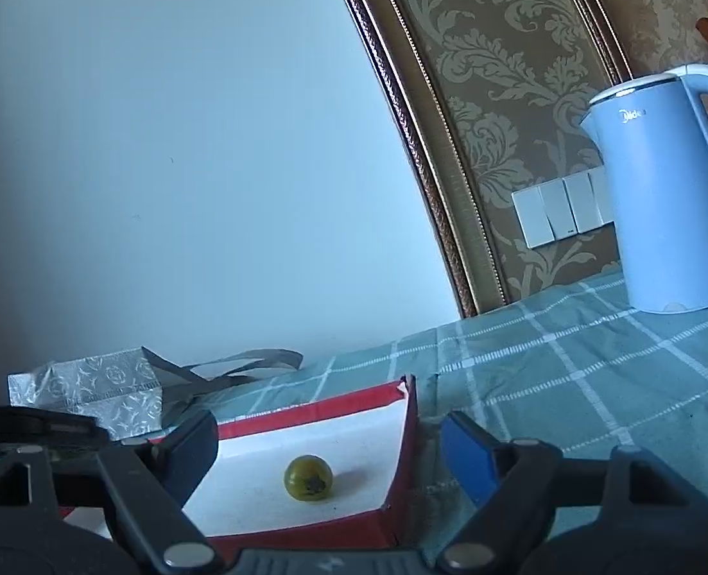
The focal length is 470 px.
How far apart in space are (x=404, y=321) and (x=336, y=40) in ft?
1.685

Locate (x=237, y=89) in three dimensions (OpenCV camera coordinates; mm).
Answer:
(-208, -364, 806)

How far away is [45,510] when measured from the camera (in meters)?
0.057

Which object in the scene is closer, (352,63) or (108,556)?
(108,556)

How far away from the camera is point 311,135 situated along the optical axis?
806 mm

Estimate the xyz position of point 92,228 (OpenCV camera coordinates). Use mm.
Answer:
(-542, -127, 889)

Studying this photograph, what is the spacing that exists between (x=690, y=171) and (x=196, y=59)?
82.5 cm

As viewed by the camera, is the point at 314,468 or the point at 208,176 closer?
the point at 314,468

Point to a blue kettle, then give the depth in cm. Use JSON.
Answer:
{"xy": [674, 189], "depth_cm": 38.5}

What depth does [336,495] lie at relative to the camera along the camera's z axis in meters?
0.319

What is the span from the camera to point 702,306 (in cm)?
38.1

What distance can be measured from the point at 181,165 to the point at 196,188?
5.7cm

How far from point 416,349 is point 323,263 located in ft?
0.973

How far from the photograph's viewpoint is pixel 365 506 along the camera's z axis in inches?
11.59

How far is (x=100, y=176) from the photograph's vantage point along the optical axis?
869 mm

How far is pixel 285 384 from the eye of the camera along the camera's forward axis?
25.22 inches

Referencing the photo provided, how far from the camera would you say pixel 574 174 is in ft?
2.234
